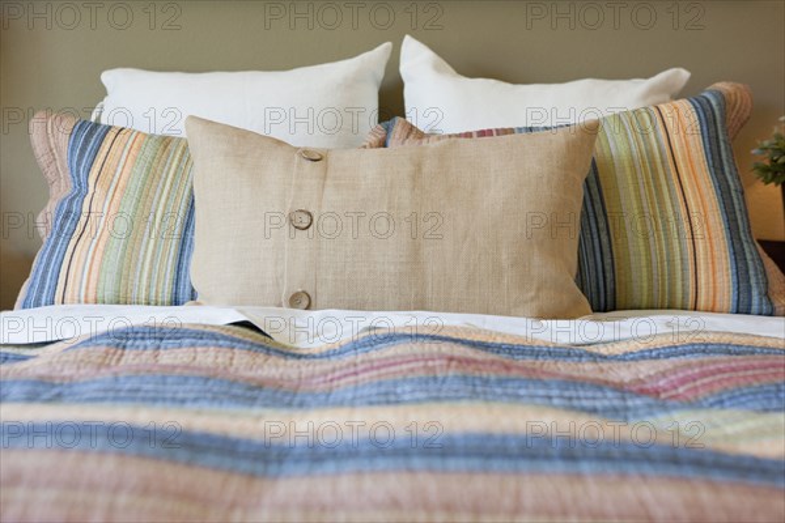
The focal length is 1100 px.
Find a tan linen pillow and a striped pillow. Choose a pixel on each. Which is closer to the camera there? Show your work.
Tan linen pillow: pixel (390, 222), depth ≈ 175.8 cm
Striped pillow: pixel (660, 208), depth ≈ 194.0 cm
Depths: 175.8 < 194.0
Answer: tan linen pillow
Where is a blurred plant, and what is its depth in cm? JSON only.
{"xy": [772, 158], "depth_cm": 223.8}
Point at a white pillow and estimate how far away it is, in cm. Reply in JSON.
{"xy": [254, 100], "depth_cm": 221.5}
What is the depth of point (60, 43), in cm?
248.9
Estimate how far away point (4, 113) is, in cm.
251.7
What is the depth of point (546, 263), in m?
1.760
